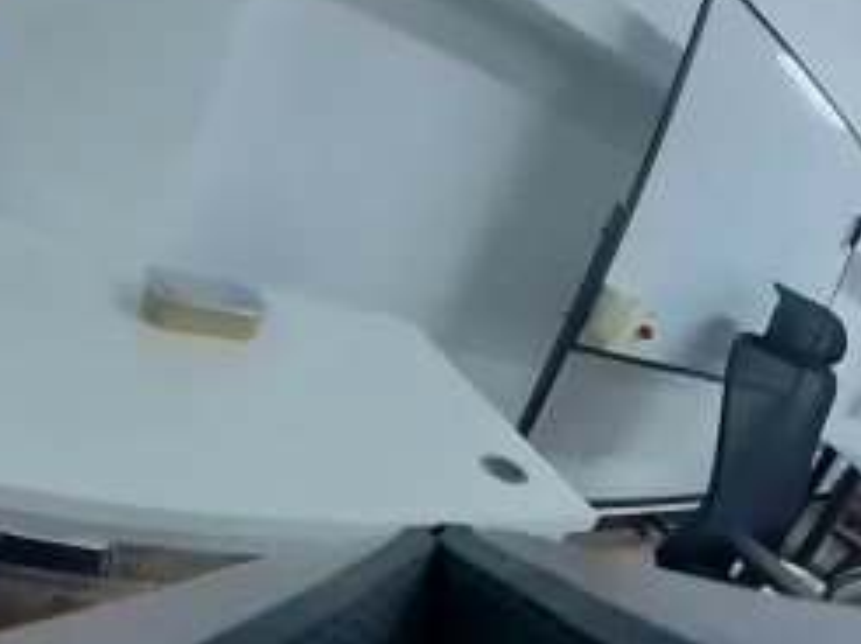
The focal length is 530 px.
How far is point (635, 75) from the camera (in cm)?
125.9
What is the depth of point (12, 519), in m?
0.31
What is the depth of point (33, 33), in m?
0.67
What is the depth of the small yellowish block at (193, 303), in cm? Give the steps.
Real size ~ 15.5 cm
Opposite edges: (141, 292), (260, 319)
Apparent size = sqrt((260 - 141)**2 + (319 - 292)**2) = 122 px
Distance = focal length * real size / apparent size = 530 * 15.5 / 122 = 67.3 cm
